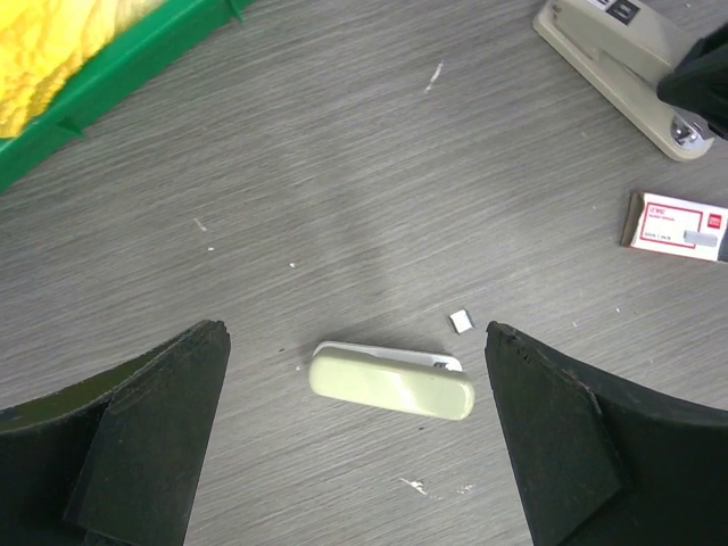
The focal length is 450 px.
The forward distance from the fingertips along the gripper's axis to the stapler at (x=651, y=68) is 7.2 inches.
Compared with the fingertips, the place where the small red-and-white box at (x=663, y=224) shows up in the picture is higher.
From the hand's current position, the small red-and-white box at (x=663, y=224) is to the right.
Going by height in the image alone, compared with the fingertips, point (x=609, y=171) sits higher.
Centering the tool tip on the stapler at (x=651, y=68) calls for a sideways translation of 7.0 inches right.
